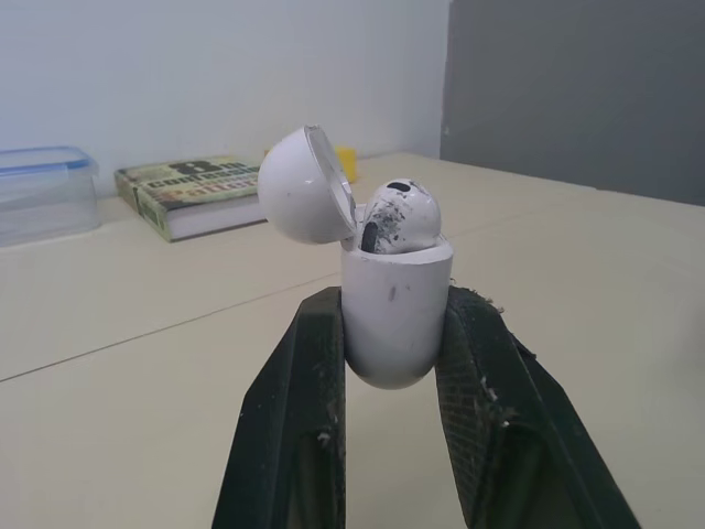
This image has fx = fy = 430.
Input: Quick one: depth of the white earbud case in centimeters? Leave out the unit.
Output: 7.5
Input: Depth estimate for the case lid, please. In centimeters, please. Leave out the unit.
Output: 7.1
Input: Can you estimate how wide the case lid actually is in centimeters? Leave out the unit.
Output: 1.6
